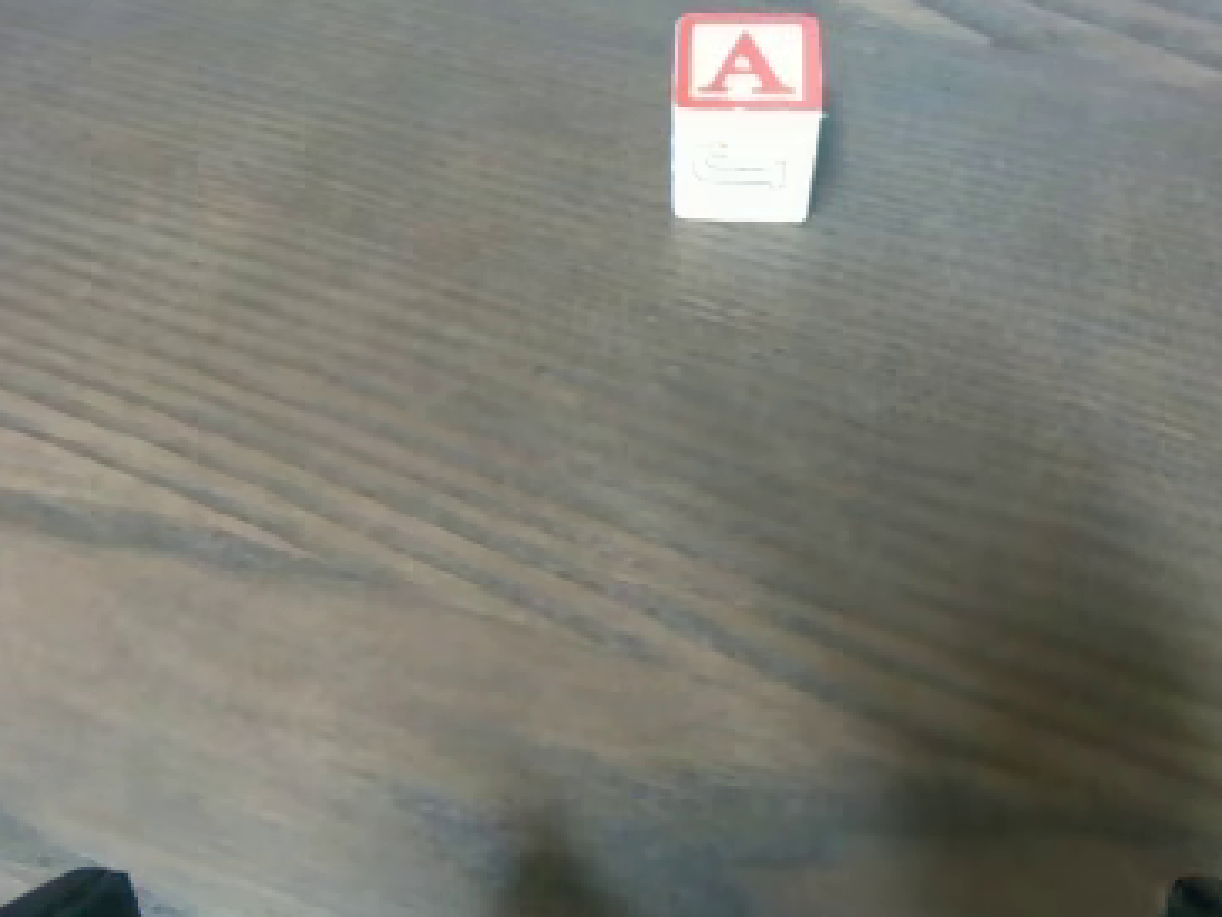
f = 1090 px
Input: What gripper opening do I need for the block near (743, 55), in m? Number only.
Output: 0.029
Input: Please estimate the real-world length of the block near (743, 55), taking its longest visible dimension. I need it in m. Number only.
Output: 0.041
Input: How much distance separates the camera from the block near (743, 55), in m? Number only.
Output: 0.222
